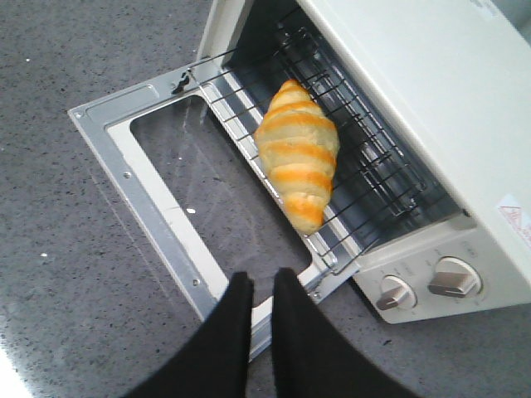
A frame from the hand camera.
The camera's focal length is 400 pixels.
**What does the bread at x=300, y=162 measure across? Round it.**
8 cm.

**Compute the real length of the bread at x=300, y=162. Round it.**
12 cm.

